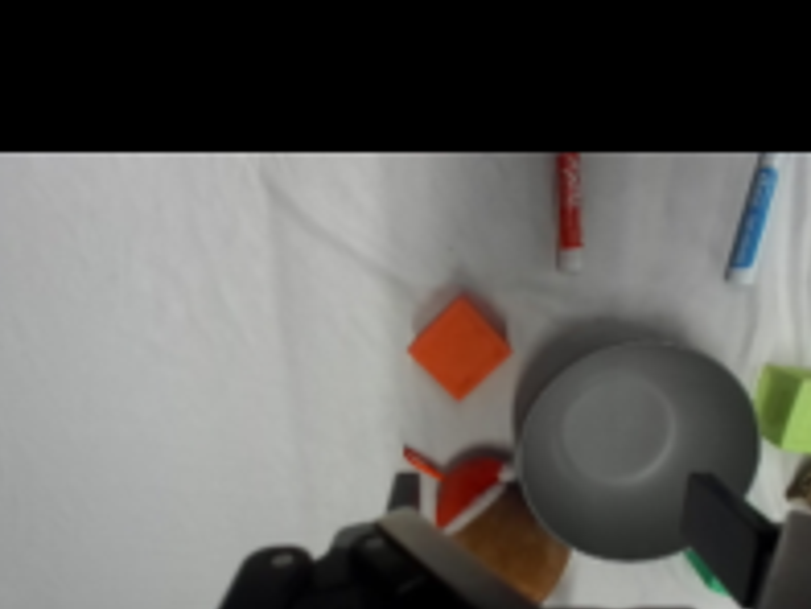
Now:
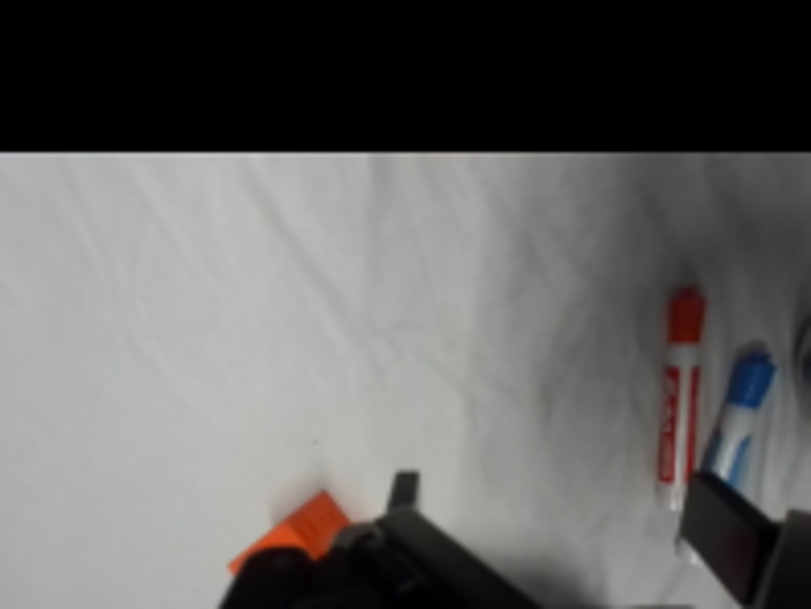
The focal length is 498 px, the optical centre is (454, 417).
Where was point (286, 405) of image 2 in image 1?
[423, 218]
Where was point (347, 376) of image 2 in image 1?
[480, 182]
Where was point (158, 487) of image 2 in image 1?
[302, 320]
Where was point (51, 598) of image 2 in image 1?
[195, 454]
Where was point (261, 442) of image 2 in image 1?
[401, 258]
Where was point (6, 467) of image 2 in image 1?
[138, 329]
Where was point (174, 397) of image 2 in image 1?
[314, 227]
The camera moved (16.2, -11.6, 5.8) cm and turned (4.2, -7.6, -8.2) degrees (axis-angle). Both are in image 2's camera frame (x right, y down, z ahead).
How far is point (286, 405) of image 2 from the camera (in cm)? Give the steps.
Same point in image 1: (423, 218)
Lens distortion: small
Corrected for the turn = (423, 218) rotated by (-4.2, 7.6, 8.2) degrees = (514, 261)
Disparity in x = 514 - 286 = 228 px
Pixels from centre = 514 - 454 = 60 px
Depth = (focal length * move right - pixels from centre * move ahead) / disparity = (498 * 16.2 - 60 * 5.8) / 228 = (8067.6 - 348) / 228 = 7719.6 / 228 = 33.9 cm
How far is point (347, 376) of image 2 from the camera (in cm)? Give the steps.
Same point in image 1: (480, 182)
Lens distortion: small
Corrected for the turn = (480, 182) rotated by (-4.2, 7.6, 8.2) degrees = (576, 232)
Disparity in x = 576 - 347 = 229 px
Pixels from centre = 576 - 454 = 122 px
Depth = (focal length * move right - pixels from centre * move ahead) / disparity = (498 * 16.2 - 122 * 5.8) / 229 = (8067.6 - 707.6) / 229 = 7360 / 229 = 32.1 cm
